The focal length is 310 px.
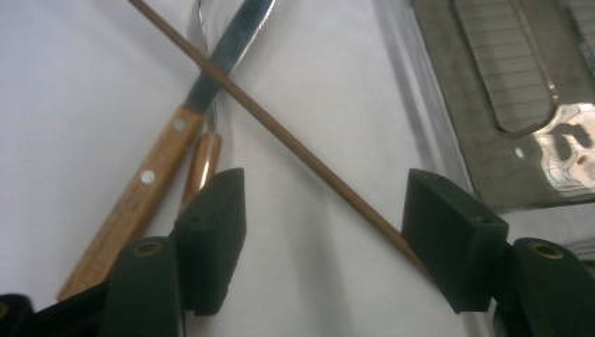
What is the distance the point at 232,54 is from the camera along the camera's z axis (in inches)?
6.16

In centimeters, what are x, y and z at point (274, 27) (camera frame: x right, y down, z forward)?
(-1.3, -8.3, 17.9)

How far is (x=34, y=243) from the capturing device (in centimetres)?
13.7

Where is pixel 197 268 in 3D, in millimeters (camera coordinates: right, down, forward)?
(-22, 22, 68)

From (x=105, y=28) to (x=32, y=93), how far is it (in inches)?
1.95

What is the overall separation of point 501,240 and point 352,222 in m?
0.092

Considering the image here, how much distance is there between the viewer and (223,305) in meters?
0.141

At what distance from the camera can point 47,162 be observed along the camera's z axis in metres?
0.145

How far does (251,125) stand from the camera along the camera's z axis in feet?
0.535

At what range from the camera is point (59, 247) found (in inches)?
5.40

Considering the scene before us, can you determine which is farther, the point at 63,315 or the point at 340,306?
the point at 340,306

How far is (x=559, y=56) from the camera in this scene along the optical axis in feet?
0.361

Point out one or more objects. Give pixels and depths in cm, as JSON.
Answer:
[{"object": "knife handle", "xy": [132, 204], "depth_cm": 13.5}, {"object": "chopstick", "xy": [285, 139], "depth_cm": 15.9}]

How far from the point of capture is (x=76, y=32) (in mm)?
163

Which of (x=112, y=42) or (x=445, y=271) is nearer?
(x=445, y=271)

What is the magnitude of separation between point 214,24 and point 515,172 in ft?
0.568

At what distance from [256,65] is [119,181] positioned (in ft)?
0.306

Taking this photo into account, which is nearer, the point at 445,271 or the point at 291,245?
the point at 445,271
